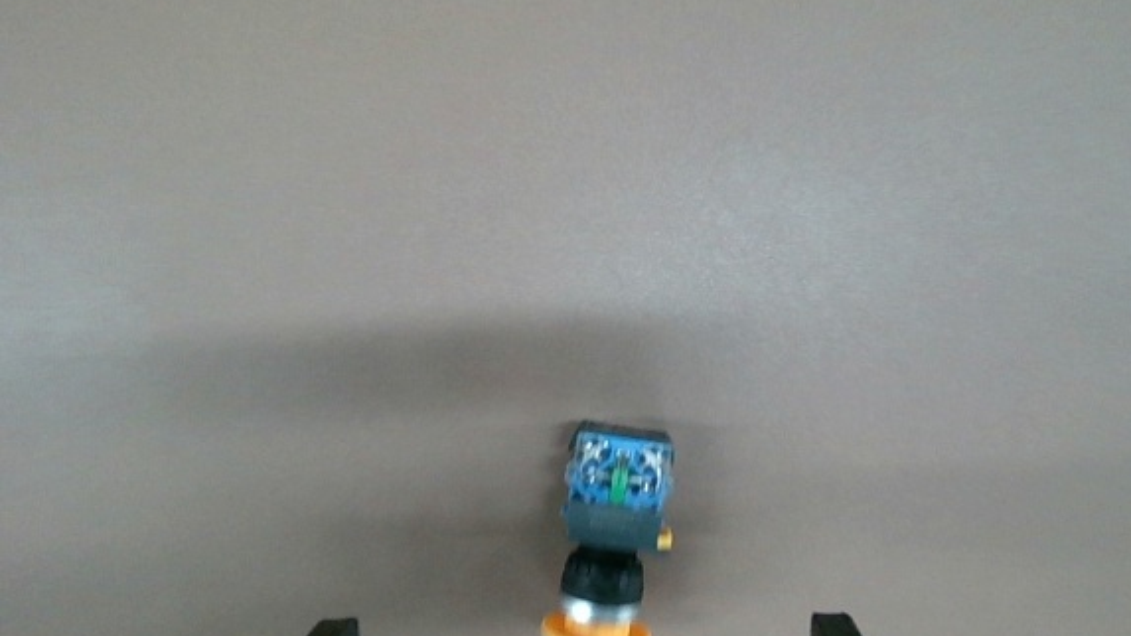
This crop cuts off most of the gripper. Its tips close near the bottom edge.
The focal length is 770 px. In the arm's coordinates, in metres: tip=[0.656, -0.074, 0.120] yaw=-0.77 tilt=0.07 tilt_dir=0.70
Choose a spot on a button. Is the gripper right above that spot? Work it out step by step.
Button: at (612, 536)
Going straight down, the gripper lands at: (600, 516)
Error right in the image ≈ 0.004 m
Error up in the image ≈ -0.007 m
Image right, in the arm's axes = (cos(yaw), sin(yaw)) = (cos(-0.77), sin(-0.77)) = (0.718, -0.696)
Image up, in the arm's axes = (-sin(yaw), cos(yaw)) = (0.696, 0.718)
Move = error right × image right + error up × image up = 0.004 × (0.718, -0.696) + (-0.007) × (0.696, 0.718) = (-0.002, -0.008) m
Goal = tip + move = (0.656, -0.074) + (-0.002, -0.008) = (0.654, -0.082) m
Distance to move = √((-0.002)² + (-0.008)²) = 0.008 m
Lined up (within 0.02 m)? 0.008 < 0.02, so yes
